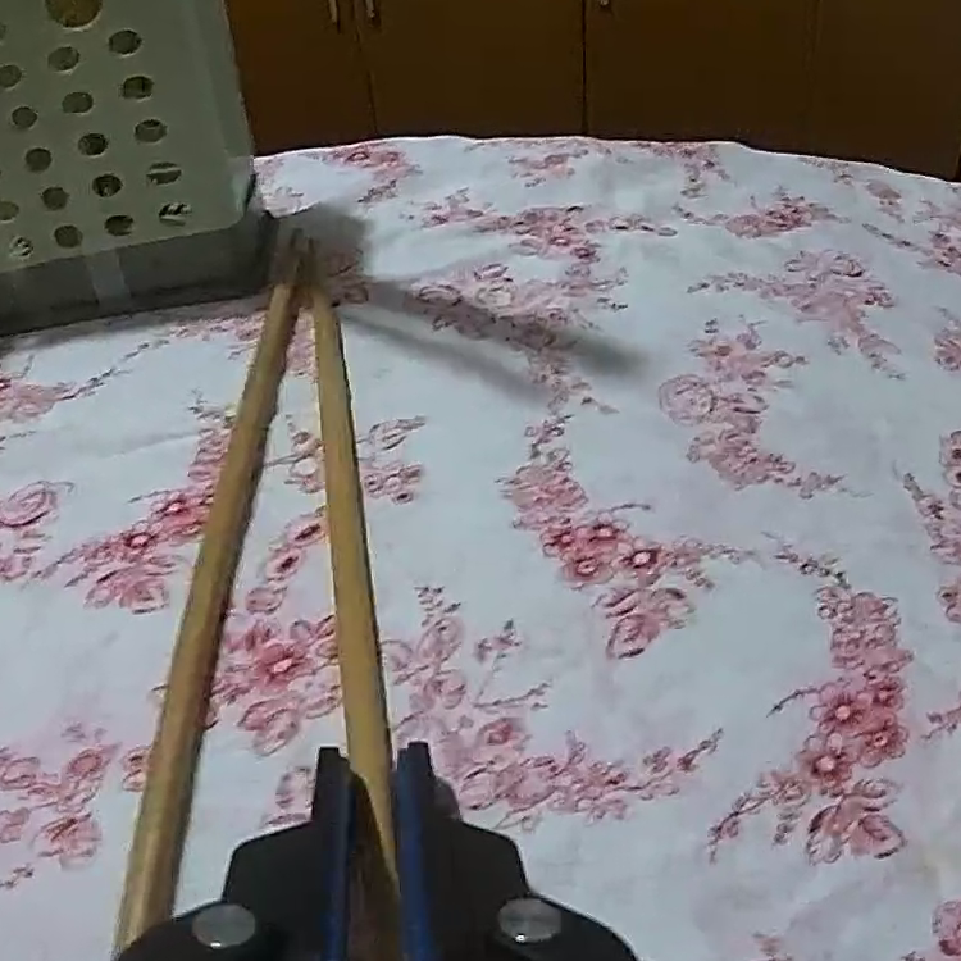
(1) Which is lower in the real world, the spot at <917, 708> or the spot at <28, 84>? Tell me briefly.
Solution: The spot at <917, 708> is lower.
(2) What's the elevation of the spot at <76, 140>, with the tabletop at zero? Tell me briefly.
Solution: It's 6.4 centimetres up.
